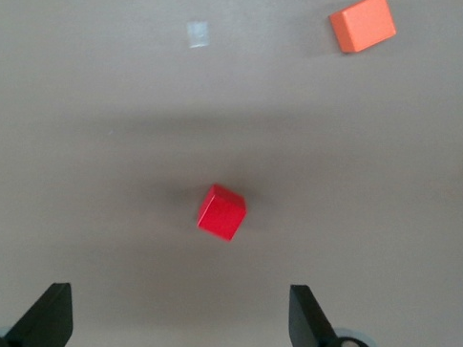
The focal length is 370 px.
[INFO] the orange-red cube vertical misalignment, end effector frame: 7.4 inches up.
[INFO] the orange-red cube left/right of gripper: Right.
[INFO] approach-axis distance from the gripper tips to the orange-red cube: 10.6 inches.
